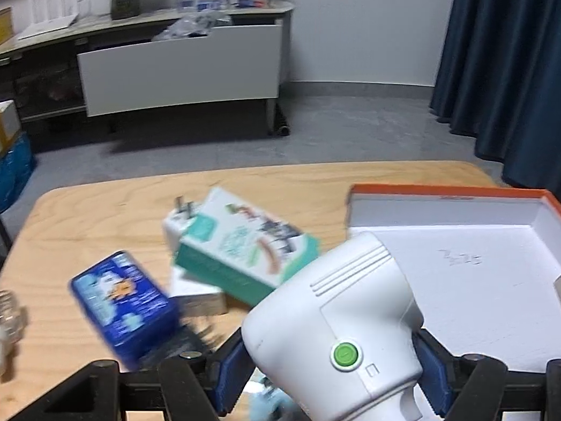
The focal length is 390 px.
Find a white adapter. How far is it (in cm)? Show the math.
Location: (330, 335)
Edges: (288, 394), (416, 305)
Span in the image = √((416 − 288)² + (394 − 305)²) = 156 px
True span ≈ 5.0 cm
Depth = focal length × true span ÷ span in the image = 390 × 5.0 ÷ 156 = 12.5 cm
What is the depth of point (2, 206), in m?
0.745
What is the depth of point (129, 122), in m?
1.141
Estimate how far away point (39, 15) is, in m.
0.820
